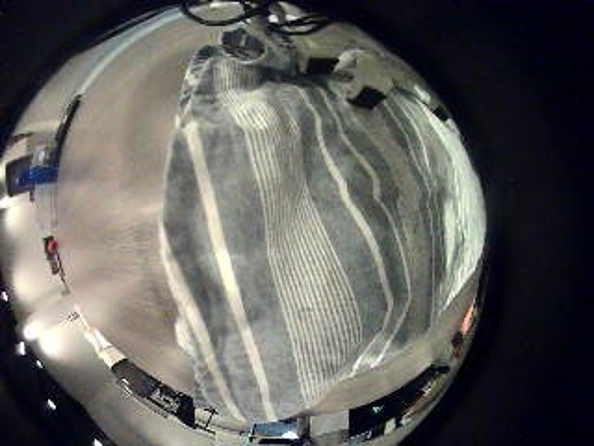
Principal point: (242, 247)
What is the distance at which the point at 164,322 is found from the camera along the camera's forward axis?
107mm

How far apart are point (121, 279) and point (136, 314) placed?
44mm

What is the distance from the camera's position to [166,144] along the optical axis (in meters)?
0.066

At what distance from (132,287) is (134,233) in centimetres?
5.6

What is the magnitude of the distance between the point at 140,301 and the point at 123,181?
110mm

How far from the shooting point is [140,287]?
0.340 ft

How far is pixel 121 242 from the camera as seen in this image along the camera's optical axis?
97 mm

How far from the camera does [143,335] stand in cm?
13.1

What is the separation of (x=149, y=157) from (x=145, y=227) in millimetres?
49

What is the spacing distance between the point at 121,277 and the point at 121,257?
2.6cm

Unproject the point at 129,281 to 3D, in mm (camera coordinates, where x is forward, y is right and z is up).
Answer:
(108, -107, -33)

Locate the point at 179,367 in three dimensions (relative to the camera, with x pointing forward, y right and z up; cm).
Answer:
(13.0, -7.8, -15.1)

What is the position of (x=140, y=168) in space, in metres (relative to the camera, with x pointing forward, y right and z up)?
(0.075, -0.072, 0.056)

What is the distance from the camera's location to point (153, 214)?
0.080m

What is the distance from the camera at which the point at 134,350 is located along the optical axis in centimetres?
16.8

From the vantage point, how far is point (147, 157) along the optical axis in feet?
0.236

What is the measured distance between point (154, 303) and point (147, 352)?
132 millimetres

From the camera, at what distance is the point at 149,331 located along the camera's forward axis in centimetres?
12.3
